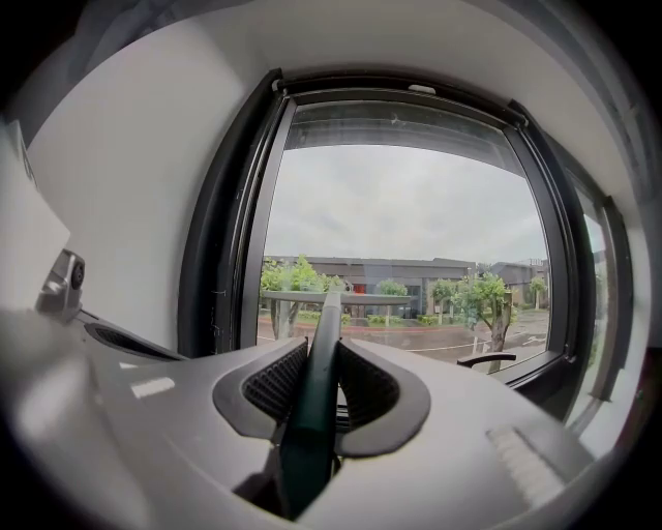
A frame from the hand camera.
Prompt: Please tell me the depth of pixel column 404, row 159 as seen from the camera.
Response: About 33.4 centimeters.

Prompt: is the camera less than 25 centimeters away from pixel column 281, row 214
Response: No.

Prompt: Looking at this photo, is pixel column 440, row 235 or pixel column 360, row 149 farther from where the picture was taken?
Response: Pixel column 360, row 149.

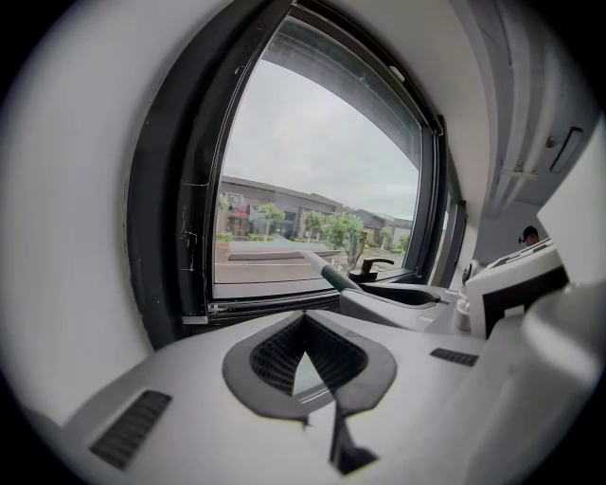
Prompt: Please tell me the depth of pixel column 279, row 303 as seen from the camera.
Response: About 22.8 centimeters.

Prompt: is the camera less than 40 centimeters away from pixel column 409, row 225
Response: No.

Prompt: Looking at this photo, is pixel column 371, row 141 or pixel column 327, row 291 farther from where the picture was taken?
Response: Pixel column 371, row 141.

